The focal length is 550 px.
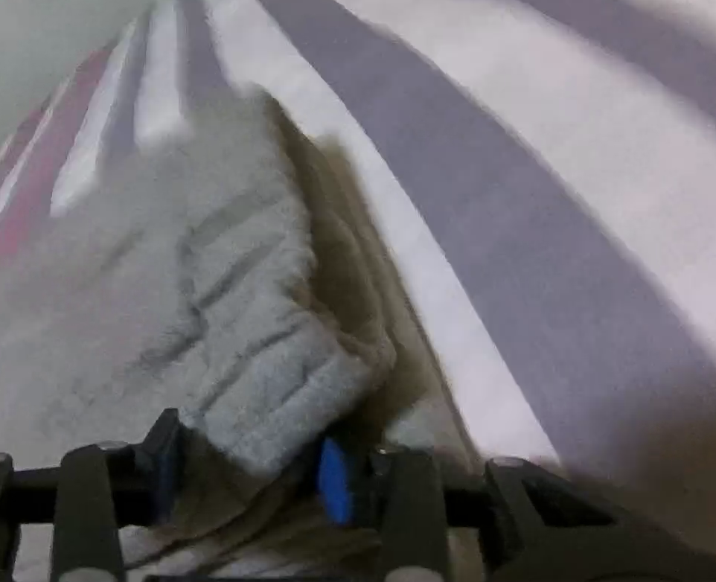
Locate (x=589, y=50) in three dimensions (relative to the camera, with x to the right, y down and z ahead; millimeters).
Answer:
(107, -103, 210)

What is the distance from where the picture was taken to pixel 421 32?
0.29 m

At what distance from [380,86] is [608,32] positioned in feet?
0.41

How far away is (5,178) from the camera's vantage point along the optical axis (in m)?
0.76

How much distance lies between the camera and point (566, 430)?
0.420 feet

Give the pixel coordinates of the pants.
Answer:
[208,309]

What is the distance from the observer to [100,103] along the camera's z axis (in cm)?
64.9

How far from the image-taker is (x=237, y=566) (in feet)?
0.39

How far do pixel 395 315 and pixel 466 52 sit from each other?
0.524 feet

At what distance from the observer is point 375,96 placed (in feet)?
0.90

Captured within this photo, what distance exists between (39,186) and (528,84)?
57.1 cm

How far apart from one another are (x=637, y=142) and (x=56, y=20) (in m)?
1.94

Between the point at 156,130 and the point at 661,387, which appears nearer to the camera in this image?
the point at 661,387

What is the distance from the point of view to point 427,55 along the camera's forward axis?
10.76 inches

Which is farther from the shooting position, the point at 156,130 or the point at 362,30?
the point at 156,130

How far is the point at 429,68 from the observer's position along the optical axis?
266 mm

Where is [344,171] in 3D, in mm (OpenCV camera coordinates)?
(-5, -54, 246)

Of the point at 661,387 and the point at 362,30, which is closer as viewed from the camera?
the point at 661,387
